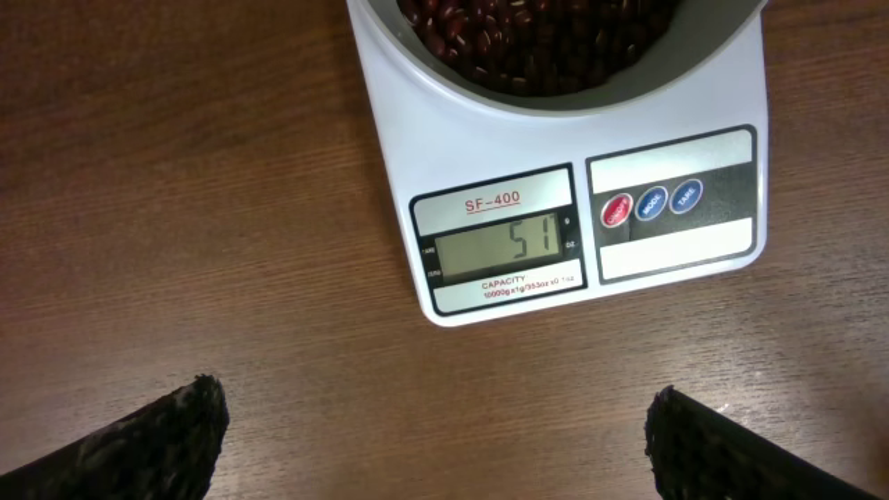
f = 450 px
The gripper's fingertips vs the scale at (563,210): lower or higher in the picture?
Lower.

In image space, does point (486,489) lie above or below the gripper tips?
Below.

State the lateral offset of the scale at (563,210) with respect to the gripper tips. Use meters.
0.050 meters right.

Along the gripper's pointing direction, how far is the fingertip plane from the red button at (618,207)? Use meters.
0.106 meters.

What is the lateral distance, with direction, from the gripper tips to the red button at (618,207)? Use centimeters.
7.3 centimeters right.

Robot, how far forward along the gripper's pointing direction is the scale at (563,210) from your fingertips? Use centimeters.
10.6 centimeters.

